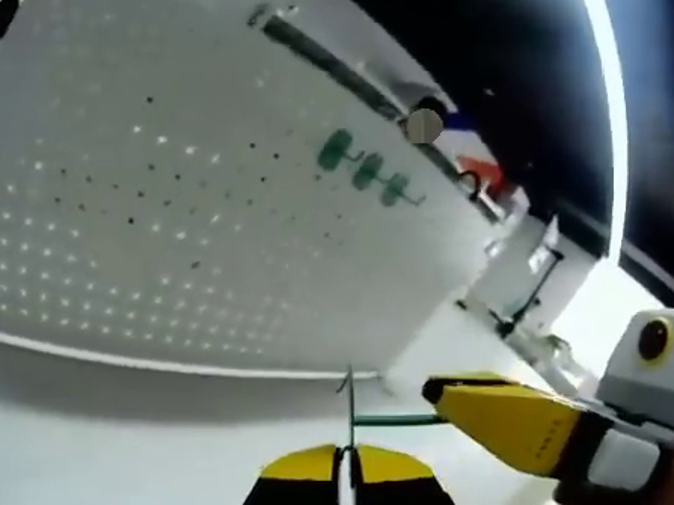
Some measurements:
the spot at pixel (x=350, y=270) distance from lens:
0.417 meters
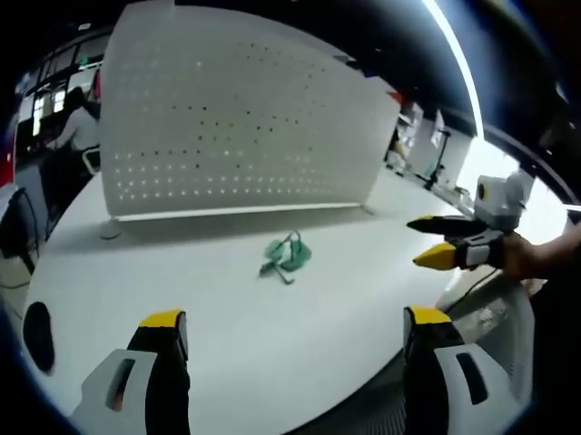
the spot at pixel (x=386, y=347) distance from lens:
0.198 meters
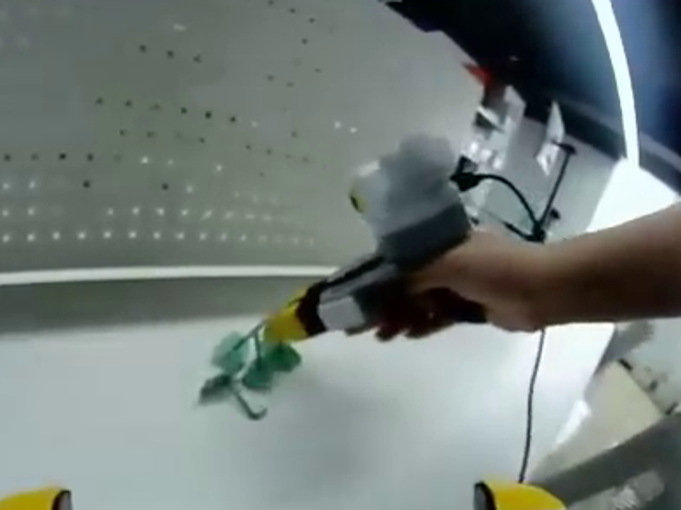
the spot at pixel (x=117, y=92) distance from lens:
0.252 meters
